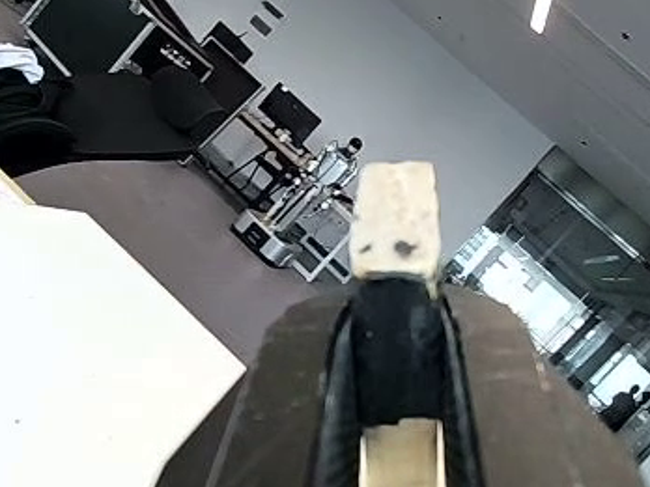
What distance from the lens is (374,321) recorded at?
84 mm

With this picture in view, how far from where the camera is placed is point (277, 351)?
0.252ft

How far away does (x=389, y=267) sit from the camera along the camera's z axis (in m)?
0.082

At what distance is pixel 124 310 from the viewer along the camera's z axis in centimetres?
63.8

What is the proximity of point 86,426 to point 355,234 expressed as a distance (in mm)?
426

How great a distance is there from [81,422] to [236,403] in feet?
1.417

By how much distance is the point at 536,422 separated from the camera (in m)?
0.058

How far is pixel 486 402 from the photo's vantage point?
61mm

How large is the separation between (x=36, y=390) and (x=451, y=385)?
1.462 ft

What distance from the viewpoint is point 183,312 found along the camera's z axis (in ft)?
2.422

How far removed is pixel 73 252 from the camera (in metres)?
0.669

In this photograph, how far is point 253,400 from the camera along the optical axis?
0.223 feet

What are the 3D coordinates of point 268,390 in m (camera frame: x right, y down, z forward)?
(-0.007, 0.018, 0.069)

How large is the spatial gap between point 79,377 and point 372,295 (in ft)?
1.534

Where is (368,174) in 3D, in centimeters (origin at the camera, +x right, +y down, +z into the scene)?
(0.8, -1.2, 9.8)

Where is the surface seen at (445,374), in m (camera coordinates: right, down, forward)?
(0.017, 0.019, 0.078)

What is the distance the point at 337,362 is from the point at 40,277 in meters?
0.572
